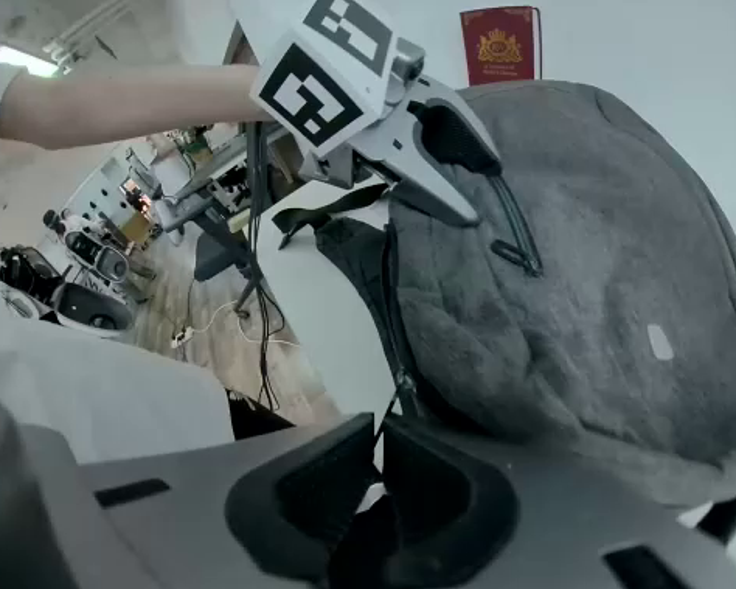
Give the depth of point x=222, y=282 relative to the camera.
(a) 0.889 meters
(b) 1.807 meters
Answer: (b)
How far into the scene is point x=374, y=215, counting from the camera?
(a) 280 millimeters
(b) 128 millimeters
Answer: (a)
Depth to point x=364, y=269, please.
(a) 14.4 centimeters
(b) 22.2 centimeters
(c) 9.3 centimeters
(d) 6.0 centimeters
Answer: (b)
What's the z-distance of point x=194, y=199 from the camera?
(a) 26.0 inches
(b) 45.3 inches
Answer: (b)
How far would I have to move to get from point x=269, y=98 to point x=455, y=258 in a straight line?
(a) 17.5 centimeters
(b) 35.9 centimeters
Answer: (a)
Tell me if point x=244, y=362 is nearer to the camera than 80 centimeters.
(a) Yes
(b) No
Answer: (b)
